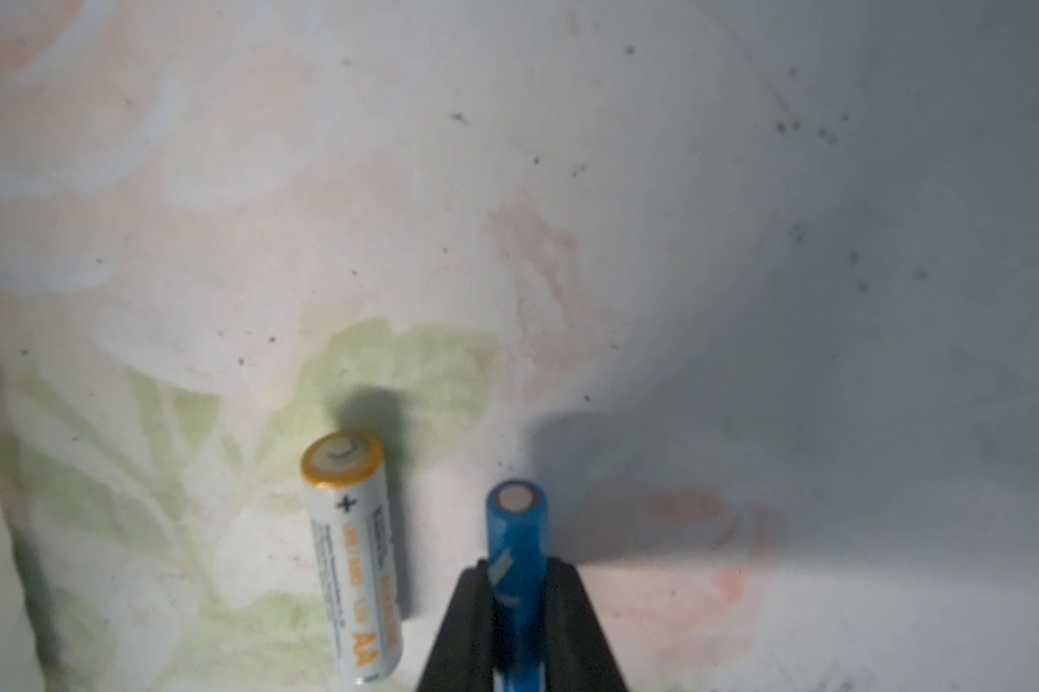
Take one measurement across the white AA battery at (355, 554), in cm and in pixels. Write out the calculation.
True size ≈ 1.4 cm
Edge pixels: (316, 559), (394, 551)
Apparent size = √((394 − 316)² + (559 − 551)²) = 78 px
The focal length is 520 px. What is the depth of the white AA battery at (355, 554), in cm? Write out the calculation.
Depth = focal length × true size ÷ apparent size = 520 × 1.4 ÷ 78 = 9.3 cm
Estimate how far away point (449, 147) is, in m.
0.08
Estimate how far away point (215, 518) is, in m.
0.11
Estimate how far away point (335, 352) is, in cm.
9.5
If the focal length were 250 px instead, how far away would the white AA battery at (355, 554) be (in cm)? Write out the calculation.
Depth = focal length × true size ÷ apparent size = 250 × 1.4 ÷ 78 = 4.5 cm
